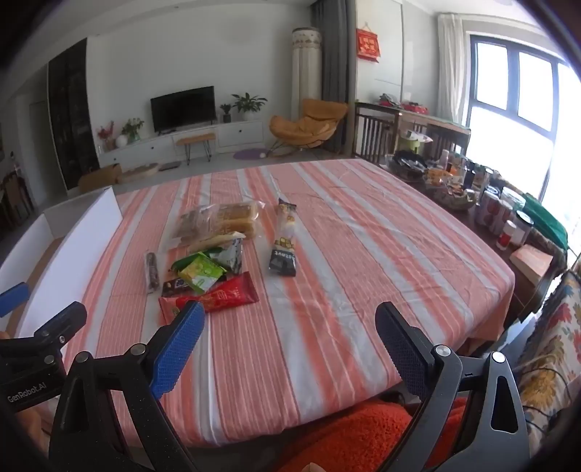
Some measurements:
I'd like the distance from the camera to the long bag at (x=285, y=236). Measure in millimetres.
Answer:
391 mm
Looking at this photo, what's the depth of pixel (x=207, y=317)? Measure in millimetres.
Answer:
273 mm
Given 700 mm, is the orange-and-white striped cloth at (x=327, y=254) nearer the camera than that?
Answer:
Yes
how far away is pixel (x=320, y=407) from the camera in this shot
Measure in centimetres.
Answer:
18.2 cm
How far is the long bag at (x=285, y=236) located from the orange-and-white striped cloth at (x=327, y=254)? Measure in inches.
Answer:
3.1 in
